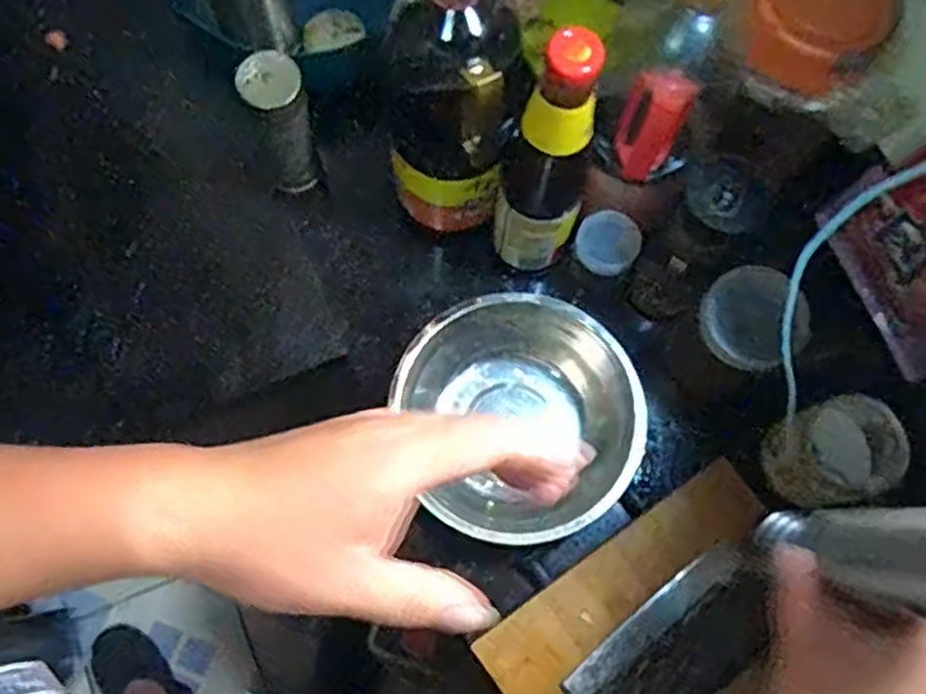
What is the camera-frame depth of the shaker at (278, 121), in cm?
63.5
